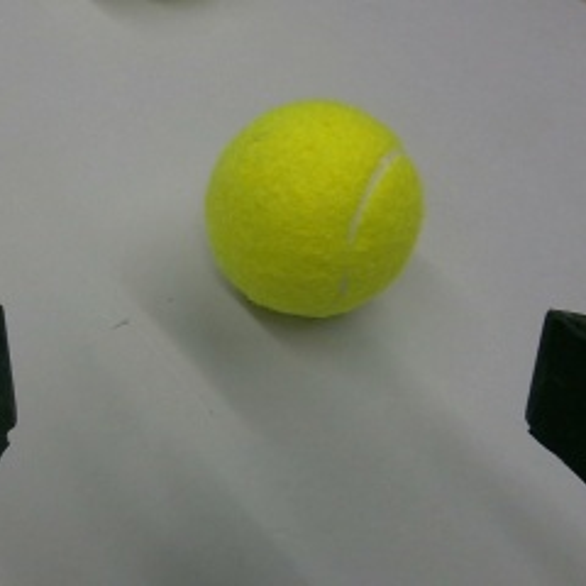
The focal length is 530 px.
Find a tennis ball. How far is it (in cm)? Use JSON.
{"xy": [313, 211], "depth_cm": 13.7}
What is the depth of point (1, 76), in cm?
24.3
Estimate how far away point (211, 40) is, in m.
0.28
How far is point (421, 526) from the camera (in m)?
0.15
